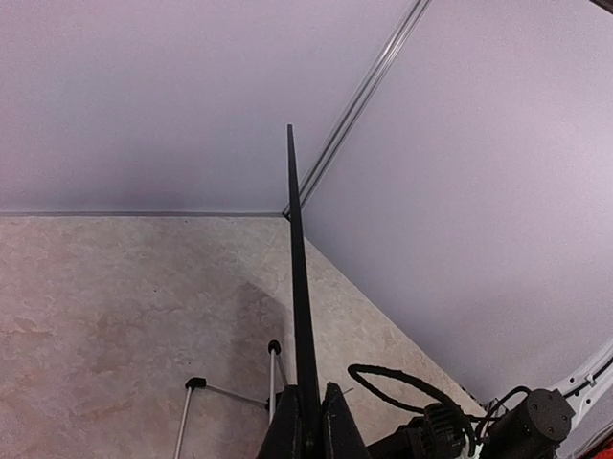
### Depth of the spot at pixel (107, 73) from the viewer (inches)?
around 15.4 inches

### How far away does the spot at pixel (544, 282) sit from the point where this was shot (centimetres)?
around 58.8 centimetres

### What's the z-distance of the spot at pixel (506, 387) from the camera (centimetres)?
around 63.0 centimetres

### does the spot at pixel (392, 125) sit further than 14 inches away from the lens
yes

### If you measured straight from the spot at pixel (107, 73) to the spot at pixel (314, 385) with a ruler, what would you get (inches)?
around 19.6 inches

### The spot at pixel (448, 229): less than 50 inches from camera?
yes

